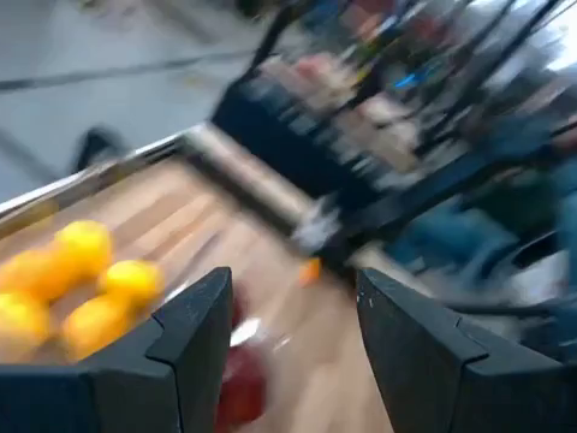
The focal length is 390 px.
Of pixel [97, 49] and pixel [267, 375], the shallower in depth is pixel [267, 375].
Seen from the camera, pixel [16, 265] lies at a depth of 35.5 cm.
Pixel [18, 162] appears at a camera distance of 160.5 cm.
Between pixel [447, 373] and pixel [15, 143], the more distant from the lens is pixel [15, 143].
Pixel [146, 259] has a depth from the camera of 52.1 cm.
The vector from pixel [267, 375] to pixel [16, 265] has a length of 27.5 cm.
